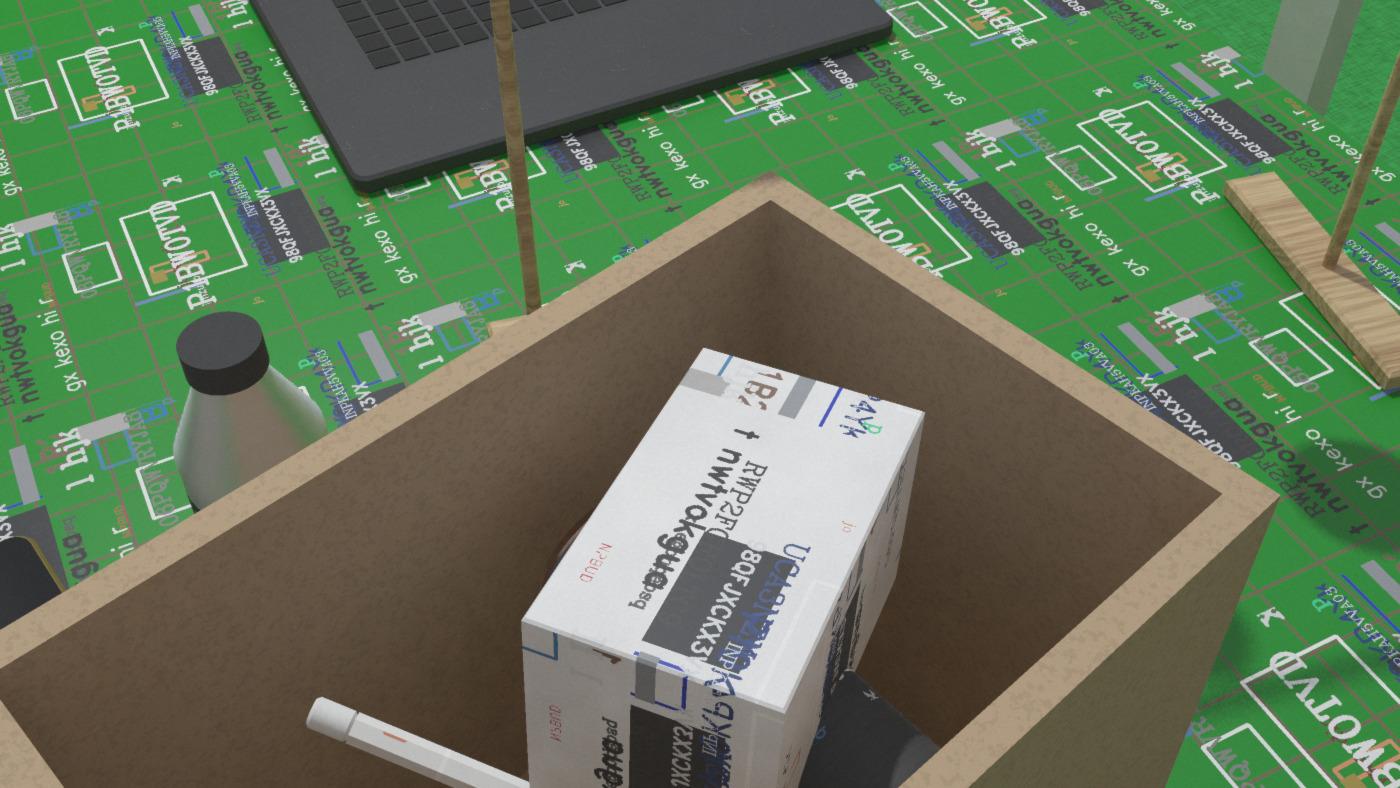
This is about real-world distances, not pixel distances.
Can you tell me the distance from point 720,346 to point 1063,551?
138 millimetres

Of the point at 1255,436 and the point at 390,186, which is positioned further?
the point at 390,186

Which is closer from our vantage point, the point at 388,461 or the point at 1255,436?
the point at 388,461

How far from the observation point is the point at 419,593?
1.657 ft

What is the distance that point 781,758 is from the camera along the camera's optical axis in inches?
15.50

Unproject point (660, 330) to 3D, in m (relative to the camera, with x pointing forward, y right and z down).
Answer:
(0.521, -0.013, -0.021)

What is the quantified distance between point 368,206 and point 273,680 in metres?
0.443

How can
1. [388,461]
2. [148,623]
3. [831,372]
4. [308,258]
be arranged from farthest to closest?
[308,258]
[831,372]
[388,461]
[148,623]

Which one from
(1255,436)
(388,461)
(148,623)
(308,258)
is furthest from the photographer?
(308,258)

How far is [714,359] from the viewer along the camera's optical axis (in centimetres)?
48.0

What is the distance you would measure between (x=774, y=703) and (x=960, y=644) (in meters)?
0.211

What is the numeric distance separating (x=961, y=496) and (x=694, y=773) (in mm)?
163

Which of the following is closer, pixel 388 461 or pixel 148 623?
pixel 148 623

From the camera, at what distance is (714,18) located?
3.217 ft

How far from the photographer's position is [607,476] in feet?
1.791

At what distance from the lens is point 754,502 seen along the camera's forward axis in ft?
1.421

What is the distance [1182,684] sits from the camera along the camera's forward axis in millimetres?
475

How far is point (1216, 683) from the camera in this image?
0.650 meters

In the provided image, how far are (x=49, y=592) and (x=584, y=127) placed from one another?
1.319 feet

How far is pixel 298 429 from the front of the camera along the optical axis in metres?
0.580

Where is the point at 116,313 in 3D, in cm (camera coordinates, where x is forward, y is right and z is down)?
(81.2, -30.2, -4.2)

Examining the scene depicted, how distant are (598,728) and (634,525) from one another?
0.054 meters

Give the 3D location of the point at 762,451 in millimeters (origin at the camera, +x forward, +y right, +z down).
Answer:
(449, 18, 16)
